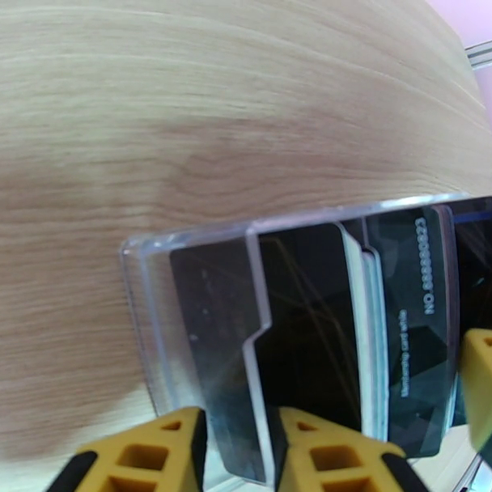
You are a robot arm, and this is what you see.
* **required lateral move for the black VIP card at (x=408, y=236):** Right
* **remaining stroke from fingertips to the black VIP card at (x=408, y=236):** 1.7 cm
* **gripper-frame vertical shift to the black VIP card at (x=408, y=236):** Up by 5.0 cm
